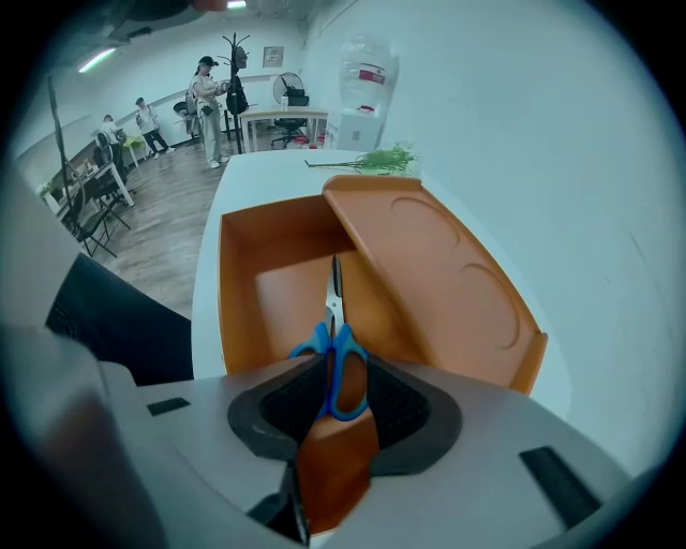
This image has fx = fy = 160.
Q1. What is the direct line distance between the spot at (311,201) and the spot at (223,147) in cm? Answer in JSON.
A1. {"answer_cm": 388.3}

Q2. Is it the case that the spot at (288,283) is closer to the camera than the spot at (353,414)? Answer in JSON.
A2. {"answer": false}

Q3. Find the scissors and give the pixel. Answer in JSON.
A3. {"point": [336, 334]}

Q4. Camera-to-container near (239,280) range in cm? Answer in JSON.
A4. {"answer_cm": 14.4}

